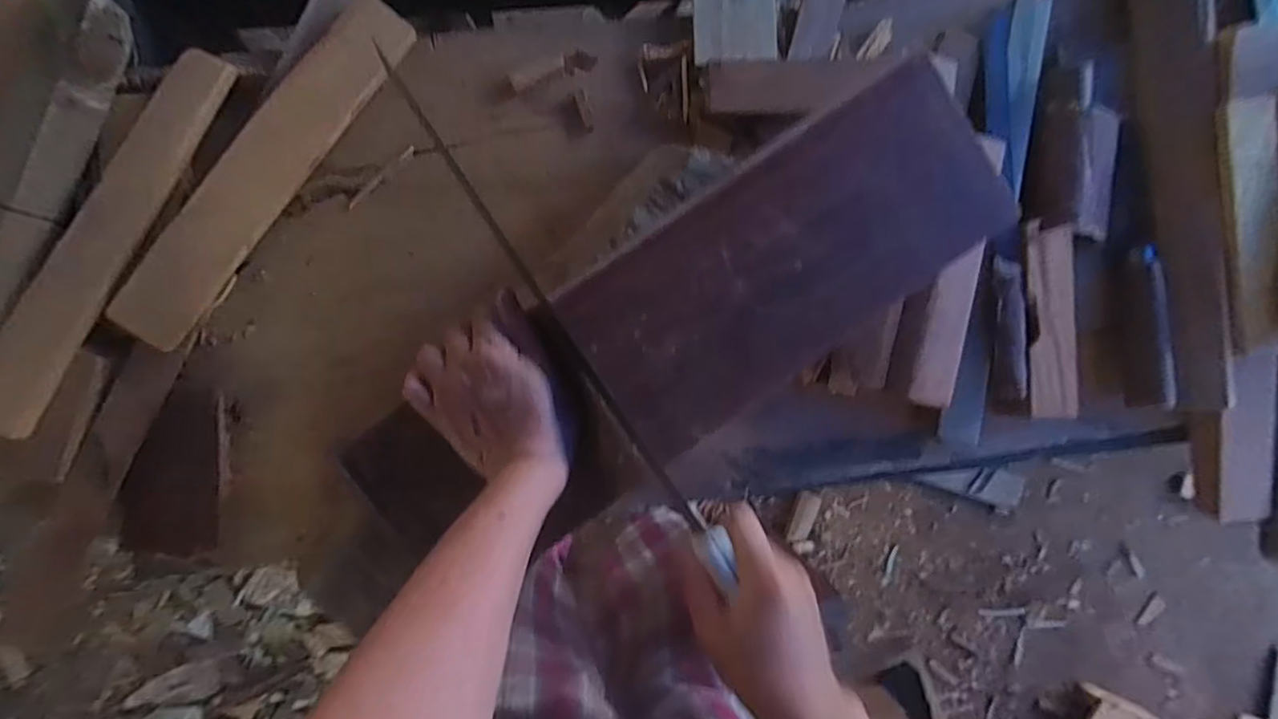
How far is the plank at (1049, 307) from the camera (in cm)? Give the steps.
Edge pixels: (1049, 227), (1055, 418)
Real size ≈ 15.6 cm
Apparent size = √((1055 − 1049)² + (418 − 227)²) = 191 px
Focal length ≈ 590 px
Distance from the camera = focal length × real size ÷ apparent size = 590 × 15.6 ÷ 191 = 48.2 cm
